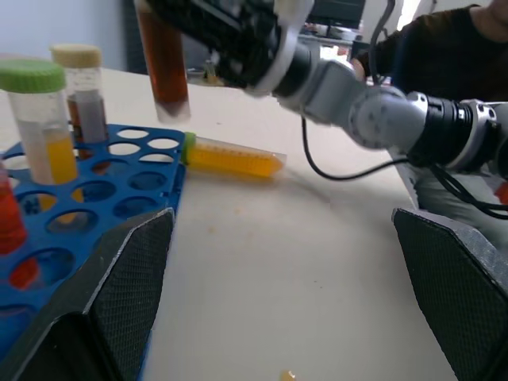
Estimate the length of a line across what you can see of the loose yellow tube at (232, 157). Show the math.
Real size ≈ 3.6 cm
Edges: (229, 176), (236, 144)
Apparent size = sqrt((236 - 229)^2 + (176 - 144)^2) = 33 px
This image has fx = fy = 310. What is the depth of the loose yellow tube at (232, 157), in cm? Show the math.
Depth = focal length * real size / apparent size = 310 * 3.6 / 33 = 33.8 cm
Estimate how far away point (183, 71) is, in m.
0.253
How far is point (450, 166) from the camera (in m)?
0.282
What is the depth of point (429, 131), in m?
0.267
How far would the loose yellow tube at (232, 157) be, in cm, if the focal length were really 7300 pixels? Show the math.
Depth = focal length * real size / apparent size = 7300 * 3.6 / 33 = 796.4 cm
